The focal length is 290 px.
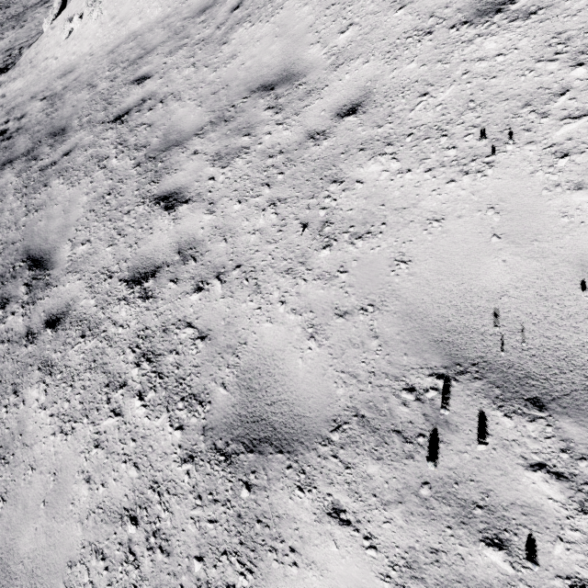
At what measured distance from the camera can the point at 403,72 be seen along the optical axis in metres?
2.77

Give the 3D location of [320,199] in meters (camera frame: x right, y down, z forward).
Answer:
(0.24, -0.87, 2.73)

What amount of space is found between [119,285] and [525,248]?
3760mm

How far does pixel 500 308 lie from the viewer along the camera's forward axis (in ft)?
5.84

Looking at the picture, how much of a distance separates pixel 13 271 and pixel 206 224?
3595mm

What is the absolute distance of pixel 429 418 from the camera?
1.74 m

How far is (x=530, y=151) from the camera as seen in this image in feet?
6.55

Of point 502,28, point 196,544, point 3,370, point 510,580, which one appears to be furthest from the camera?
point 3,370

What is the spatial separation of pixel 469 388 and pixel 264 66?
4.51 meters

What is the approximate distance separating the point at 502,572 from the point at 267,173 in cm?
341

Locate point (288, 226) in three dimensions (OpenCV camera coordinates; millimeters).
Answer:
(-47, -631, 2746)

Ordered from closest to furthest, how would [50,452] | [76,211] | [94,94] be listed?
[50,452] < [76,211] < [94,94]

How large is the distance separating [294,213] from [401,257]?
1.11 metres

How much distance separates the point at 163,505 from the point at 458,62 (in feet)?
13.9

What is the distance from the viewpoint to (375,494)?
169 cm

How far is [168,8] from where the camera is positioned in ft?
23.2

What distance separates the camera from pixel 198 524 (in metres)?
1.99

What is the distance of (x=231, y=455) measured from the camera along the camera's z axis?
209 centimetres

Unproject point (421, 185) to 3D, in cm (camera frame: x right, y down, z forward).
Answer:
(99, -85, 230)

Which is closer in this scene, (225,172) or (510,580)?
(510,580)

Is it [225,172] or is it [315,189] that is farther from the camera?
[225,172]

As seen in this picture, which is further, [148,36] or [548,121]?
[148,36]

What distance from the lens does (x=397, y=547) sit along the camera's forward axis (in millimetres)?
1565
